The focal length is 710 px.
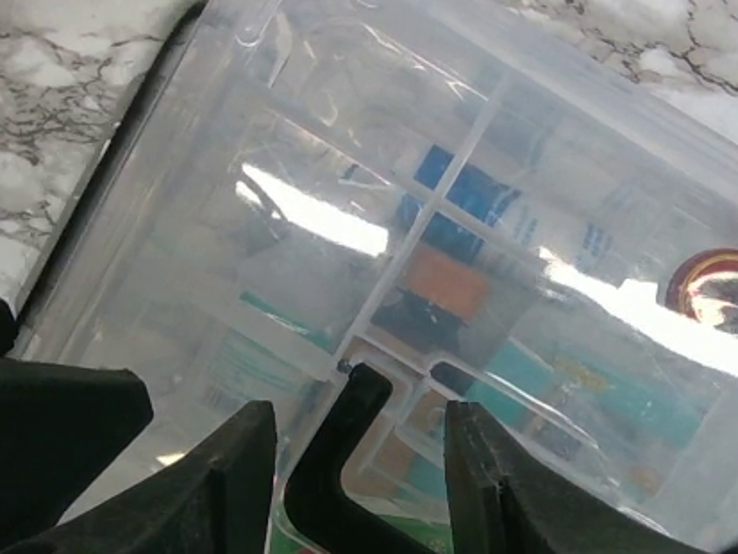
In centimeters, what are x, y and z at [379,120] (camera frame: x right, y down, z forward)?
(0.2, -3.4, 15.5)

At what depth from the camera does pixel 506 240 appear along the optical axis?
0.508ft

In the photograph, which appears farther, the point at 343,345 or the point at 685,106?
the point at 685,106

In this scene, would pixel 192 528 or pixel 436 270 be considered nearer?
pixel 192 528

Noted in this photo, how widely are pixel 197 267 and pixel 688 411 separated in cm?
11.4

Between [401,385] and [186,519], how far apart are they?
7.6 centimetres

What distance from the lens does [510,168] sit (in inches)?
6.08

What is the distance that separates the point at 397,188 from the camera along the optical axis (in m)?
0.156

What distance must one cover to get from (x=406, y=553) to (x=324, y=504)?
0.022m

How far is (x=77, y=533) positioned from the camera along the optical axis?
0.080 m

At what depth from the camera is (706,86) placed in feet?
0.899

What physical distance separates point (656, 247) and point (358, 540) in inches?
3.68

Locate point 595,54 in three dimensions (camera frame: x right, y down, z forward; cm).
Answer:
(8.9, -8.6, 27.8)

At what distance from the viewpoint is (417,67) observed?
15.3 centimetres

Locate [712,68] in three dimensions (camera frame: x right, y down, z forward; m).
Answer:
(0.133, -0.081, 0.274)

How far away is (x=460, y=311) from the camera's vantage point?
0.508 feet

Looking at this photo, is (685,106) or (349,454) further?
(685,106)

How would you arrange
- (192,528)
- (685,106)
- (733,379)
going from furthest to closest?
(685,106) → (733,379) → (192,528)

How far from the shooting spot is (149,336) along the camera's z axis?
6.29 inches

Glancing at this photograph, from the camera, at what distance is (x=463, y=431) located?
0.120 metres

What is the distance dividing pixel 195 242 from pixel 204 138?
0.023 m

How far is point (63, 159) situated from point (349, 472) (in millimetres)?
208

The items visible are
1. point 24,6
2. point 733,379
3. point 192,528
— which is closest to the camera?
point 192,528
